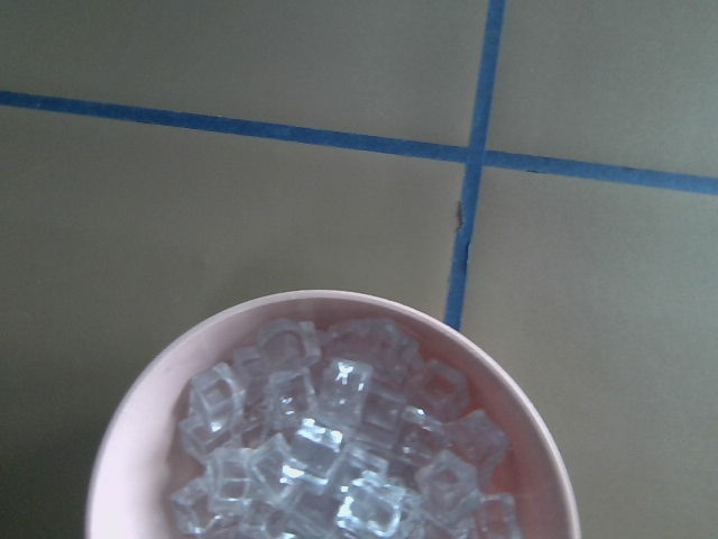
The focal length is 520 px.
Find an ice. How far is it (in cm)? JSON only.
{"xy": [447, 480], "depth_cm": 24.3}
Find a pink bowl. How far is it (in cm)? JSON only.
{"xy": [140, 465], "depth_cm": 24.9}
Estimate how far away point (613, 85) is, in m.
0.313
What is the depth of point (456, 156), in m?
0.318
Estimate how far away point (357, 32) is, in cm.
33.1
